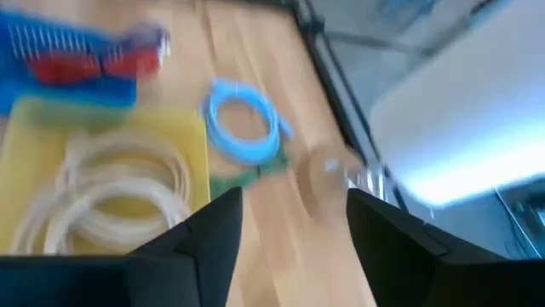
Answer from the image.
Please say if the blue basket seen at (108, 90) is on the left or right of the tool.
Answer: Left.
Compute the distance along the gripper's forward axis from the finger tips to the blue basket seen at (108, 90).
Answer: 23.0 cm.
